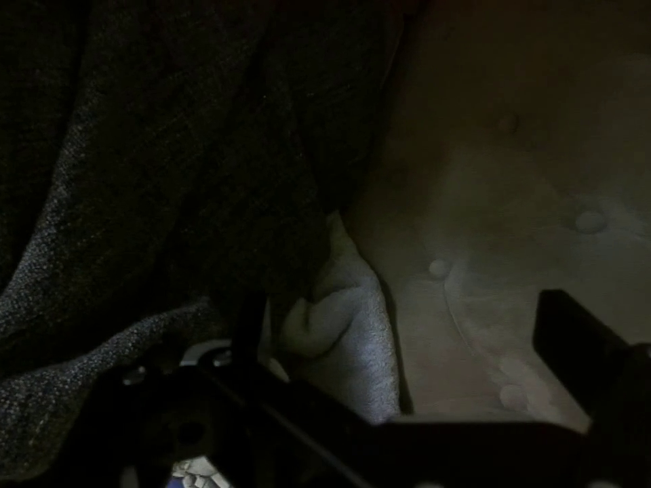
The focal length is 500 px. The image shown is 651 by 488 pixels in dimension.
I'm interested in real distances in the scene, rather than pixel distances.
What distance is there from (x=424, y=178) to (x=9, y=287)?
0.38 meters

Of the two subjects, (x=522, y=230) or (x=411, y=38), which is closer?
(x=522, y=230)

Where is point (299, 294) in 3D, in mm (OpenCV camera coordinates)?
(-27, 51, 501)

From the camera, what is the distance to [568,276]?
416 mm

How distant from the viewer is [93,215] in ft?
1.04

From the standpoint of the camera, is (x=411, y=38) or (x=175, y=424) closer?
(x=175, y=424)

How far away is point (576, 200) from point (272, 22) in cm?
30.1

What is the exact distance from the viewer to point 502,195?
0.47 meters

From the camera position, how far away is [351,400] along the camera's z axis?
465 mm

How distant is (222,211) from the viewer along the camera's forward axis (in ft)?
1.43

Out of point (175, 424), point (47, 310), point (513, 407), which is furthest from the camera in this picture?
point (513, 407)

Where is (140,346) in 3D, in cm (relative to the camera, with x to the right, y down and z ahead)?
(-11.8, 6.5, 31.3)

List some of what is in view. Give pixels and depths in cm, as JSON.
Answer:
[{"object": "grey cloth", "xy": [79, 170], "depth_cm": 30.8}, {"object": "paler fabric", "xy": [352, 331], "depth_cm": 48.2}]

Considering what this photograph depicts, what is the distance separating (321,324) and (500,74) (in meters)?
0.30

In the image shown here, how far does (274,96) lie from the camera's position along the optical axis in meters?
0.44

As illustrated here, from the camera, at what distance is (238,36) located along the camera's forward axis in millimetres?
400

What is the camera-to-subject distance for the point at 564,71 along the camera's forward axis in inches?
18.02

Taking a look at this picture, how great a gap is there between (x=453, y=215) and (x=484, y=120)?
0.323ft
